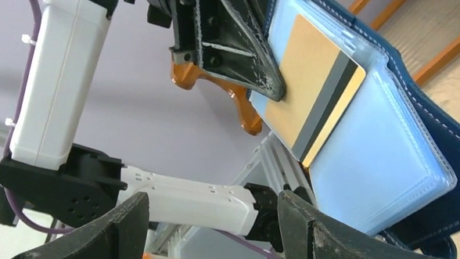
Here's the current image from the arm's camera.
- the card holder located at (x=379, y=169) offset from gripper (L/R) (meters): right: 0.075
